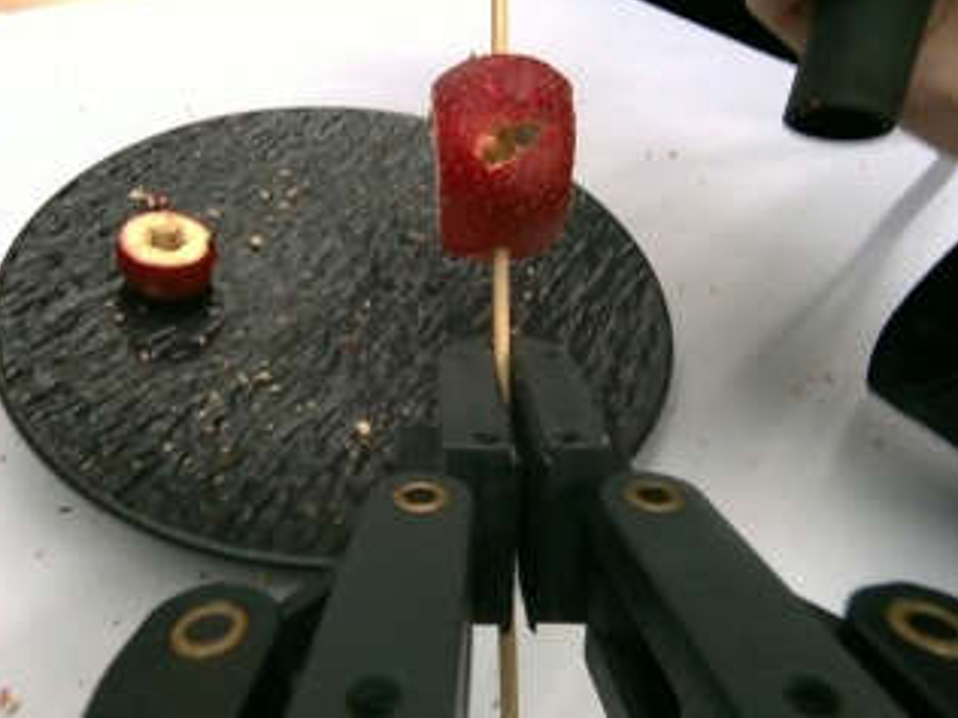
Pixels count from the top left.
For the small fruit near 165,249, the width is 0.03 metres.
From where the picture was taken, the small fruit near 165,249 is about 0.21 metres away.
